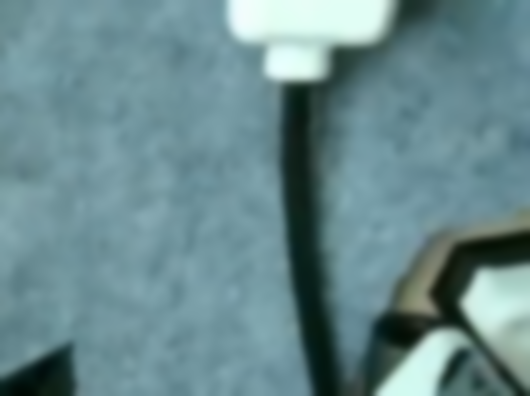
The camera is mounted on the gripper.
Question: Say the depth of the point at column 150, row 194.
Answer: 7.2 in

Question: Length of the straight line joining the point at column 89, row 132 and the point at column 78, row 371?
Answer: 2.2 in

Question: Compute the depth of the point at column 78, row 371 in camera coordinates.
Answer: 7.7 in

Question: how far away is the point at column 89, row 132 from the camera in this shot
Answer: 7.0 in

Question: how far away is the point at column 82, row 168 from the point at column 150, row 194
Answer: 0.6 in

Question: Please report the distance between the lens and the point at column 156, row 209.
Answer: 7.3 in

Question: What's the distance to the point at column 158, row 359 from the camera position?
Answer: 7.7 in

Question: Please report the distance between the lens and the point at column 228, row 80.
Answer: 7.0 in

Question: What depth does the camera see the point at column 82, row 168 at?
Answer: 7.1 in

